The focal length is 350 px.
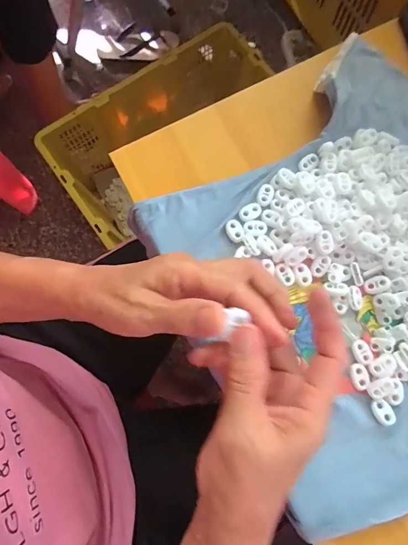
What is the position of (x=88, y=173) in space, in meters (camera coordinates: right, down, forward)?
(-0.298, -0.254, 0.905)

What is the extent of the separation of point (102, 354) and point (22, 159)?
0.78 m

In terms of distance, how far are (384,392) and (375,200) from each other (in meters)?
0.17

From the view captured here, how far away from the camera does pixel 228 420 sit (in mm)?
202

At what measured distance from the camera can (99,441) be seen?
1.163 ft

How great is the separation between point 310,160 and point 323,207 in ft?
0.19

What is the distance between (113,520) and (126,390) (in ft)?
0.58

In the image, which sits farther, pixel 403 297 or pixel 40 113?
pixel 40 113

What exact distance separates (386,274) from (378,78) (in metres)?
0.21

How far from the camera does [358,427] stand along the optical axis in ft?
0.98

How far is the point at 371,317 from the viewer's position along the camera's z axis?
0.33 m

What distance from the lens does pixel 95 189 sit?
0.90 meters

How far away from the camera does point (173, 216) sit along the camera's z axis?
1.148 feet

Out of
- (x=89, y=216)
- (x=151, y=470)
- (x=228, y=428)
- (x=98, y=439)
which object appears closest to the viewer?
(x=228, y=428)

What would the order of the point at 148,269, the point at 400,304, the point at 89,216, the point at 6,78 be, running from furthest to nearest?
the point at 6,78 > the point at 89,216 > the point at 400,304 > the point at 148,269

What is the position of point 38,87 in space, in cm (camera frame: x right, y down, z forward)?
(-46.1, -51.5, 98.4)

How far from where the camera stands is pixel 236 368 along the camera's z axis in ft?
0.69

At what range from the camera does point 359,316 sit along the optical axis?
326 millimetres

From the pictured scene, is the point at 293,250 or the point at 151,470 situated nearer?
the point at 293,250

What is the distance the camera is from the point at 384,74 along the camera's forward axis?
366mm

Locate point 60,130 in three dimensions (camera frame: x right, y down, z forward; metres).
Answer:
(-0.293, -0.288, 0.718)

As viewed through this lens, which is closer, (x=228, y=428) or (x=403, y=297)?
(x=228, y=428)

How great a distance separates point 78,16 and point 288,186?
0.85m
